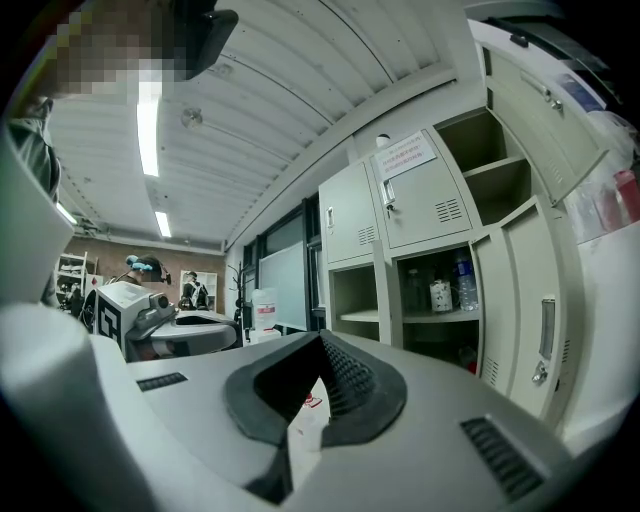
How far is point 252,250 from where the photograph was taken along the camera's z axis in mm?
3579

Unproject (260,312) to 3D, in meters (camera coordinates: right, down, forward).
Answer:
(-0.664, 0.594, 1.542)

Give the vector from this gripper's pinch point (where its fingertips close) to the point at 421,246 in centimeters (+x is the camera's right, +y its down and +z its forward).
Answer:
(30.7, -8.8, 30.4)

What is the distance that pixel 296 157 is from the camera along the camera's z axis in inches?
65.74

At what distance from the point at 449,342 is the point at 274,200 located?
242.2 centimetres

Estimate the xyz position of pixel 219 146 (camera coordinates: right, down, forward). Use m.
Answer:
(-1.147, -1.255, 1.295)

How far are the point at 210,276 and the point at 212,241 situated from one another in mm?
992

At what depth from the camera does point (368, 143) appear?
1099 mm

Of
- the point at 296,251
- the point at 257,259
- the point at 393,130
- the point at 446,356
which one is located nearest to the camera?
the point at 446,356

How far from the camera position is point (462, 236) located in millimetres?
327

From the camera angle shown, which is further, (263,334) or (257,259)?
(257,259)

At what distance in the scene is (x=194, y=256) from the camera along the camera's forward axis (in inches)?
135.59

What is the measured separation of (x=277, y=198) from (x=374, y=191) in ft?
6.132

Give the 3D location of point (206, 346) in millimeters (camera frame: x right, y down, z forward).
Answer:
(-126, 97, 129)

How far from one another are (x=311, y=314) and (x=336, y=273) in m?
1.178

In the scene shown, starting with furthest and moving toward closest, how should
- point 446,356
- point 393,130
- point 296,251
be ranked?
point 296,251, point 393,130, point 446,356

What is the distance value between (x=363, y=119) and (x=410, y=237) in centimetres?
131.0

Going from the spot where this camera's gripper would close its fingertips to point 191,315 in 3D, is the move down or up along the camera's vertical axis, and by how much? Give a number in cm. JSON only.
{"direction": "down", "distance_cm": 2.5}

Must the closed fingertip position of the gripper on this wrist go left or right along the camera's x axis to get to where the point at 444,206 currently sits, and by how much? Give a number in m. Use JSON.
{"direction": "right", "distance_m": 0.370}

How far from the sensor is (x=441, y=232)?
370 mm

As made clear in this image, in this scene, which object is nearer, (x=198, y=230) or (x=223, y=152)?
(x=223, y=152)

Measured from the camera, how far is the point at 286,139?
55.07 inches

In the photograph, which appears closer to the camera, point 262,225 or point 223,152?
point 223,152

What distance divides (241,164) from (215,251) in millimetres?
3075

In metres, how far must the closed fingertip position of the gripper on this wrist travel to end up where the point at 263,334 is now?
1.664

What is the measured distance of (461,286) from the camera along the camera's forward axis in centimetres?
39.9

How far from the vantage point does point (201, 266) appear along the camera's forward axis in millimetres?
3520
